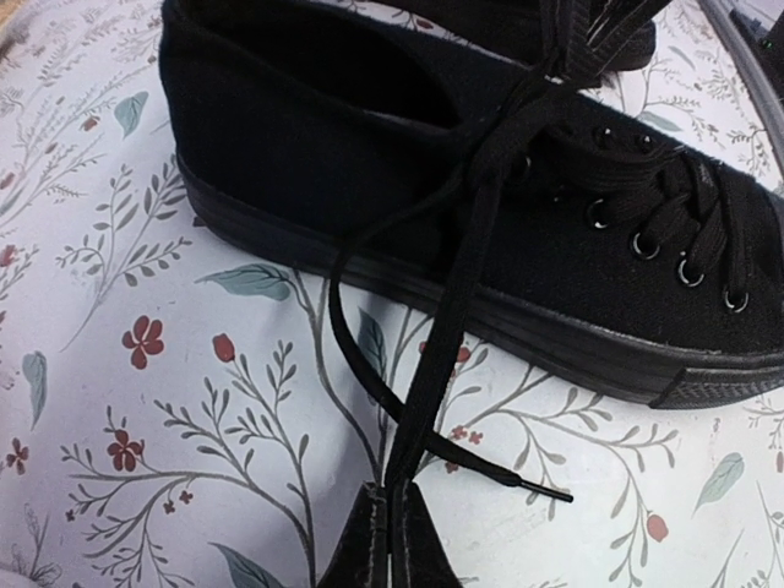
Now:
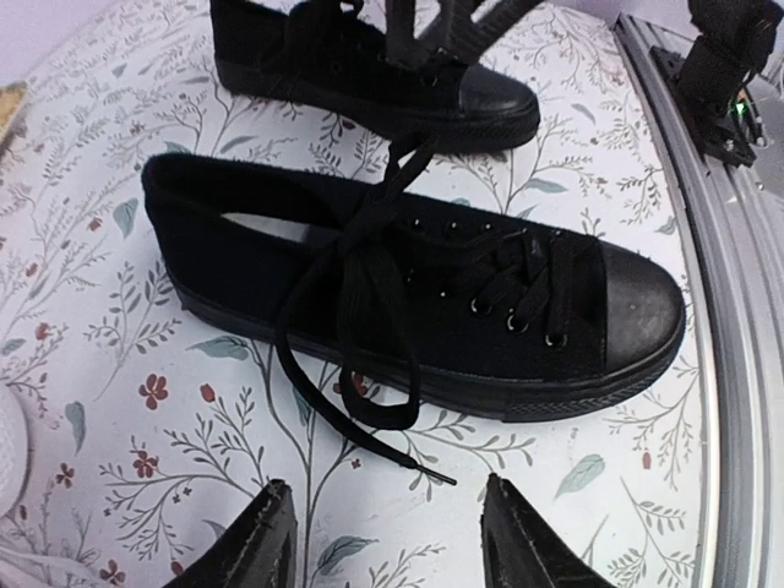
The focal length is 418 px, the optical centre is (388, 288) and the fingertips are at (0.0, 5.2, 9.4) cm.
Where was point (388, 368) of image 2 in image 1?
[519, 320]
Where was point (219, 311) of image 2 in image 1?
[258, 218]
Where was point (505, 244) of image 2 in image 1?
[673, 164]
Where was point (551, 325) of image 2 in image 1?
[733, 277]
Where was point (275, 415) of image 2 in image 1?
[328, 388]
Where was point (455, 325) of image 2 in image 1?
[612, 267]
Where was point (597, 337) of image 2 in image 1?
[778, 298]
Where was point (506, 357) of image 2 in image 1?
[678, 317]
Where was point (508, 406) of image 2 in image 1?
[674, 386]
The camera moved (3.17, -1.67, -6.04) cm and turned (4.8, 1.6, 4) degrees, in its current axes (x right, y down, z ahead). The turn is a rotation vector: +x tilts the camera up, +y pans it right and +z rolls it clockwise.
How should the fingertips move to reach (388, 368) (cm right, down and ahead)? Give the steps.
Same point in image 1: (519, 320)
Lens distortion: small
Without the rotation = (519, 320) rotated by (-4.8, -1.6, -4) degrees = (511, 346)
Shift in x = 511 - 388 = 123 px
Pixels from centre = 511 - 388 = 123 px
Depth = (focal length · move right - pixels from centre · move ahead) / shift = (418 · 3.17 - 123 · (-6.04)) / 123 = (1325.06 - (-742.92)) / 123 = 2067.98 / 123 = 16.8 cm
Right of the camera = (x - centre x) · depth / focal length = (388 - 388) · 16.8 / 418 = 0.0 cm
Down from the camera = (y - centre y) · depth / focal length = (368 - 288) · 16.8 / 418 = 3.2 cm
Offset = (right, down, depth) - fingertips = (0.0, 3.2, 16.8) - (0.0, 5.2, 9.4) = (0.0, -2.0, 7.4) cm
Is that point where the fingertips would close? no
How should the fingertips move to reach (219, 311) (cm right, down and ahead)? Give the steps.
Same point in image 1: (258, 218)
Lens distortion: small
Without the rotation = (258, 218) rotated by (-4.8, -1.6, -4) degrees = (243, 263)
Shift in y = 263 - 311 = -48 px
Pixels from centre = 263 - 288 = -25 px
Depth = (focal length · move down - pixels from centre · move ahead) / shift = (418 · (-1.67) - (-25) · (-6.04)) / (-48) = (-698.06 - 151) / (-48) = -849.06 / (-48) = 17.7 cm
Right of the camera ≈ -7.6 cm
Down from the camera ≈ 1.1 cm
Offset = (right, down, depth) - fingertips = (-7.6, 1.1, 17.7) - (0.0, 5.2, 9.4) = (-7.6, -4.1, 8.3) cm
Is that point where the fingertips would close? no
